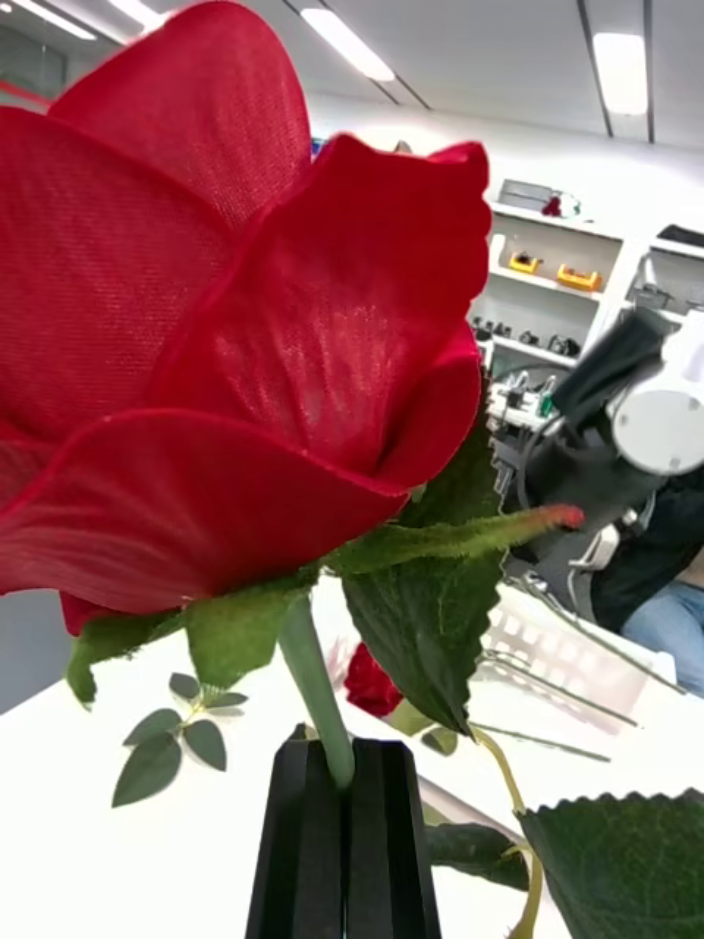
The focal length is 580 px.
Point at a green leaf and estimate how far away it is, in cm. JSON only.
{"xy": [150, 768], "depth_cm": 50.9}
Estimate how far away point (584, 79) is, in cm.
431.9
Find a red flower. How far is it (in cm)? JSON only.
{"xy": [365, 682], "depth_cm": 61.7}
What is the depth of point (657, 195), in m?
5.061
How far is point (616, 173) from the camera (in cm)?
518.0
